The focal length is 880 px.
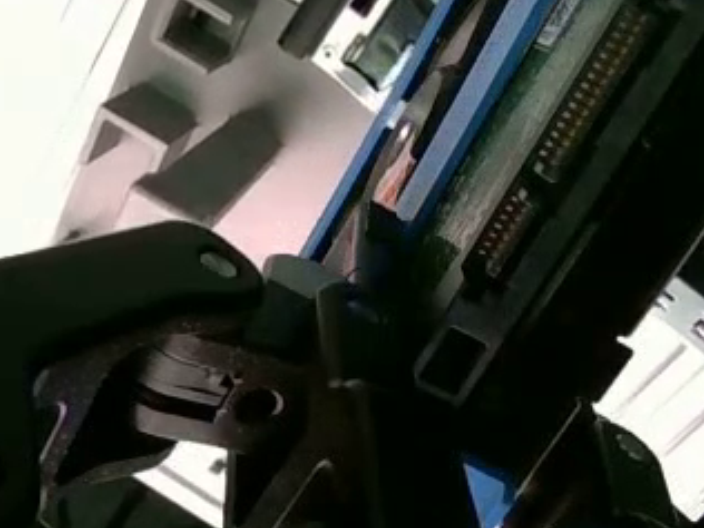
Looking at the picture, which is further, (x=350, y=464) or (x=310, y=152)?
(x=310, y=152)

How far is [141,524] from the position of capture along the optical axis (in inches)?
53.52

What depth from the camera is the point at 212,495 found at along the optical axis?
56.6 centimetres

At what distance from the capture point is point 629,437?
0.12 m

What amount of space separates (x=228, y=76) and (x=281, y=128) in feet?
0.12

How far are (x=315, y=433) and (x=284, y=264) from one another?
1.36 inches

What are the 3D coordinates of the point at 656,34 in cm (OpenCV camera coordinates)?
(3.7, -2.8, 11.1)

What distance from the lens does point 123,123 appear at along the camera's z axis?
16.89 inches

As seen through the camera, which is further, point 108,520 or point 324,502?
point 108,520

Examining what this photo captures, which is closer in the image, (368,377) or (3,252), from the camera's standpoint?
(368,377)

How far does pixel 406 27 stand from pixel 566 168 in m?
0.16

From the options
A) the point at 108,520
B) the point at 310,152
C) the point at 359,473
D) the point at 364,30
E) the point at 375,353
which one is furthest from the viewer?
the point at 108,520

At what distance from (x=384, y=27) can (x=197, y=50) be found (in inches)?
6.72

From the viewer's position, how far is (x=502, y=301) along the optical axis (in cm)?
11.7

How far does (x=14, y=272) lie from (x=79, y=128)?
0.41 metres

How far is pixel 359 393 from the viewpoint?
98 mm

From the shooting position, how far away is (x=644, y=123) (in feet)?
0.36

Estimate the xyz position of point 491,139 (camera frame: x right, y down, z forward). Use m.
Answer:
(0.022, -0.019, 0.141)

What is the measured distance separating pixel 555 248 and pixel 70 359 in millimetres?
62

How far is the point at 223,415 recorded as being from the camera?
0.11 m

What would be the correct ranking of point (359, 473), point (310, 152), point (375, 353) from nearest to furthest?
point (359, 473)
point (375, 353)
point (310, 152)

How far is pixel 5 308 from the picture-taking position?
8.8cm

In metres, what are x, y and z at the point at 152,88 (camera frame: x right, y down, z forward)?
(-0.100, -0.088, 0.458)
